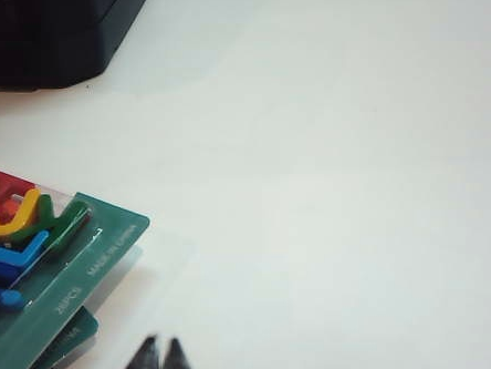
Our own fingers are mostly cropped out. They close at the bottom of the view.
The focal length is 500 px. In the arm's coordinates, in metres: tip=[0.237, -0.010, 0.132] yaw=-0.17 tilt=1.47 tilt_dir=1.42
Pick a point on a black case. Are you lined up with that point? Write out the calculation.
Black case: at (13, 13)
Where the gripper would land, going straight down: below the image
Gap right in the image ≈ -0.143 m
Gap up in the image ≈ 0.308 m
Image right, in the arm's axes = (cos(yaw), sin(yaw)) = (cos(-0.17), sin(-0.17)) = (0.986, -0.169)
Image up, in the arm's axes = (-sin(yaw), cos(yaw)) = (0.169, 0.986)
Move = gap right * image right + gap up * image up = -0.143 * (0.986, -0.169) + 0.308 * (0.169, 0.986) = (-0.089, 0.328) m
Target = tip + move = (0.237, -0.010) + (-0.089, 0.328) = (0.148, 0.318) m
Length of the move = sqrt((-0.089)^2 + 0.328^2) = 0.340 m
Lined up (within 0.02 m)? 0.340 >= 0.02, so no
